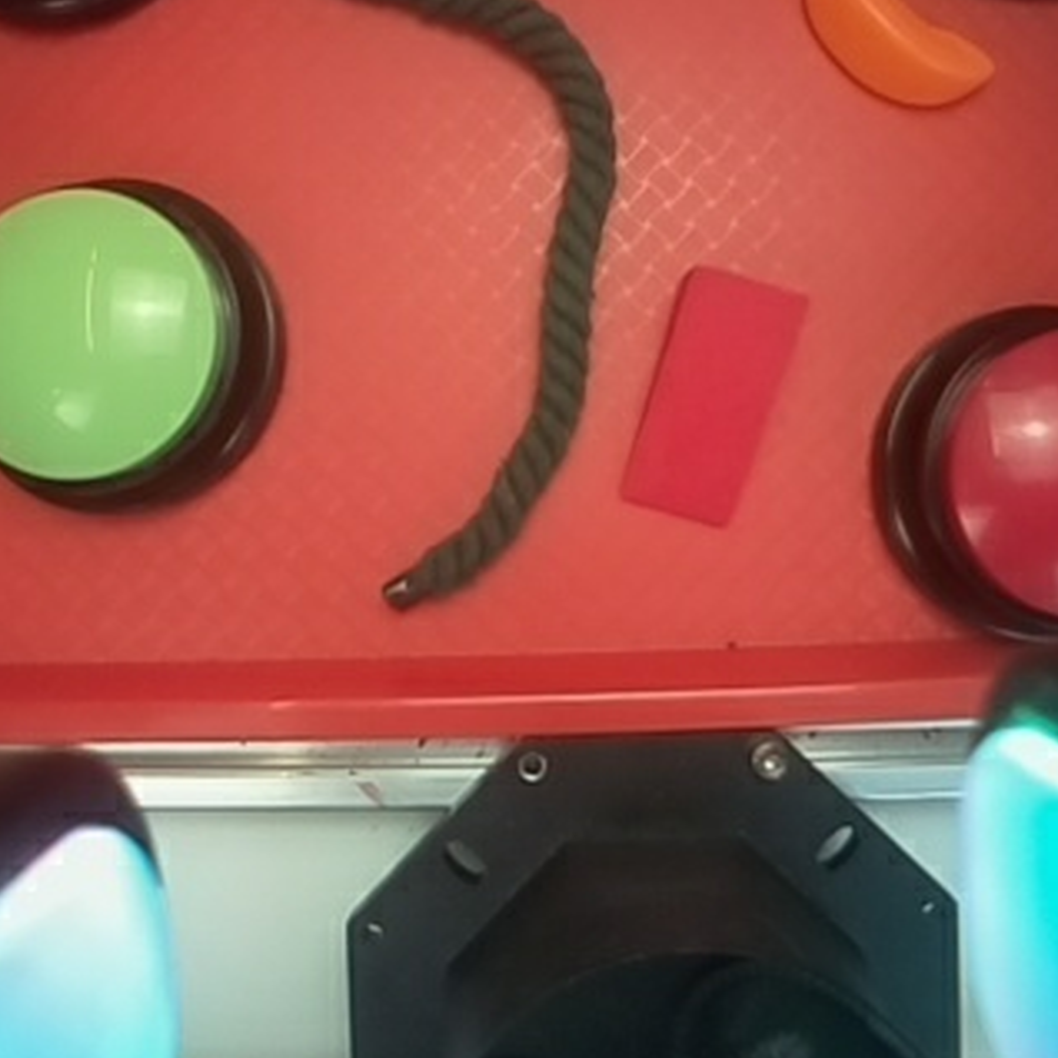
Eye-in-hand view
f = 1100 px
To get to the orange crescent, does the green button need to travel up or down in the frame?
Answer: up
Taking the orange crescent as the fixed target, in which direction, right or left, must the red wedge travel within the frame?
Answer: right
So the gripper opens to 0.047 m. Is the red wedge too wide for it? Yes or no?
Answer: no
